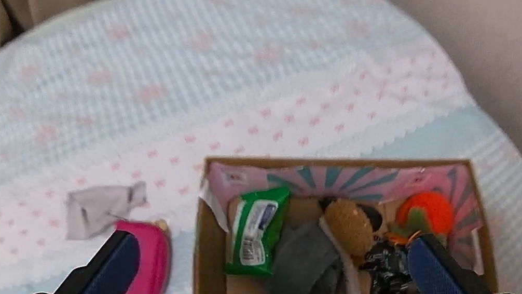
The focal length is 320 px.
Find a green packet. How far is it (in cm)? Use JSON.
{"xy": [259, 218], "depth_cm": 35.5}
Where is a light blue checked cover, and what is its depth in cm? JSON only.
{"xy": [276, 54], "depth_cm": 53.7}
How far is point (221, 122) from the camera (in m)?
0.465
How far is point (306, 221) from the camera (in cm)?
38.3
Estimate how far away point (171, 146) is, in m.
0.445
